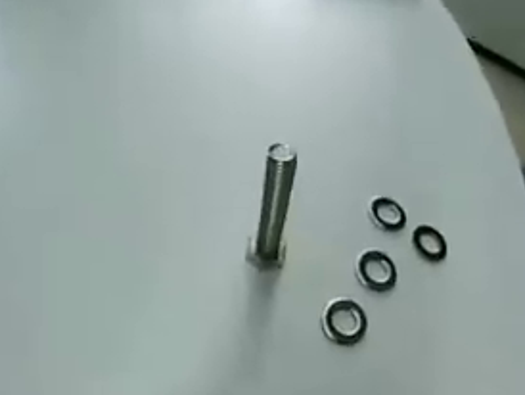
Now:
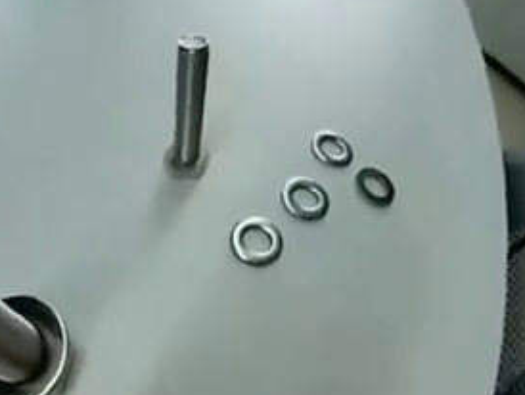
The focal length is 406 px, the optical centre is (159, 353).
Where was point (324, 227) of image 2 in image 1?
[397, 294]
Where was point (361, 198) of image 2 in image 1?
[420, 258]
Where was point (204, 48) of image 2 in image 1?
[292, 159]
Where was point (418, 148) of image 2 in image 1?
[453, 191]
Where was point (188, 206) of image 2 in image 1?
[277, 296]
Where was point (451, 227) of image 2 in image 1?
[494, 263]
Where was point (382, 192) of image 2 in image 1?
[436, 248]
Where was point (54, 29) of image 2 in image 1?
[90, 118]
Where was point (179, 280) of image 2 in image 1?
[286, 372]
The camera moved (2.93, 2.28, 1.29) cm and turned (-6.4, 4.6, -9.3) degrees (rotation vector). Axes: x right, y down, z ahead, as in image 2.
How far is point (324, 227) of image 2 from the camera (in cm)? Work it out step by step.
Same point in image 1: (397, 294)
Lens distortion: too large to triangulate
Depth: about 14.5 cm
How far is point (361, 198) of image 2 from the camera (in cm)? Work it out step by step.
Same point in image 1: (420, 258)
Lens distortion: too large to triangulate
Depth: about 14.8 cm
